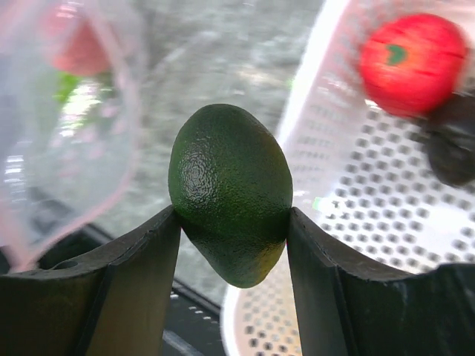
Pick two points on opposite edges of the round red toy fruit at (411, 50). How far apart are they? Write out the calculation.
Physical size ≈ 5.9 cm
Edge pixels: (403, 17), (426, 110)
Size in pixels = √((426 − 403)² + (110 − 17)²) = 96 px
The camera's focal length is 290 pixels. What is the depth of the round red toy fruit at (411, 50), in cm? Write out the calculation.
Distance = focal length × physical size ÷ size in pixels = 290 × 5.9 ÷ 96 = 17.8 cm
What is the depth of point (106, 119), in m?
0.429
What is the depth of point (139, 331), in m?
0.089
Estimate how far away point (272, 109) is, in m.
0.292
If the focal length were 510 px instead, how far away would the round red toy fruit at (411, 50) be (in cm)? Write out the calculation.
Distance = focal length × physical size ÷ size in pixels = 510 × 5.9 ÷ 96 = 31.3 cm
